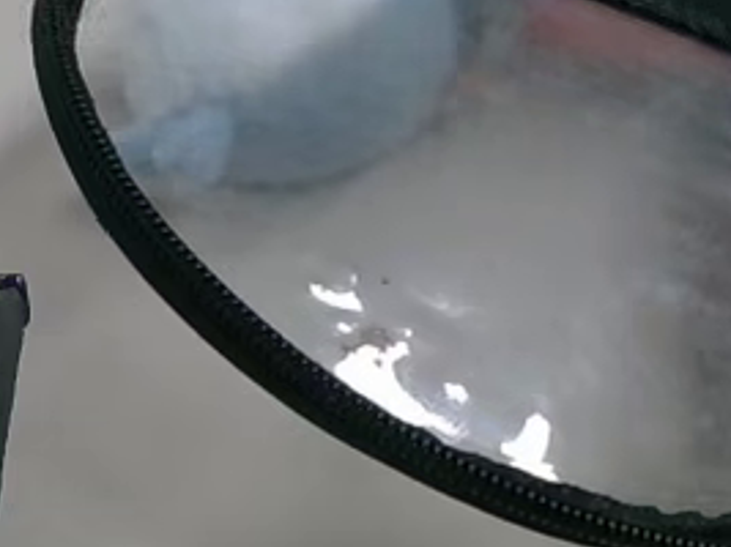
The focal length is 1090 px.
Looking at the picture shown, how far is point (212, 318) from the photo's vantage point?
0.408ft

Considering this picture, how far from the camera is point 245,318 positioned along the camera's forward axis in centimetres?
12.5

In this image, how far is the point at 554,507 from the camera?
0.12 metres

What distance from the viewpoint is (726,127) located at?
0.22 m

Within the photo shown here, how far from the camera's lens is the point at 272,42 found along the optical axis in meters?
0.20

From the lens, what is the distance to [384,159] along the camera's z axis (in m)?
0.21
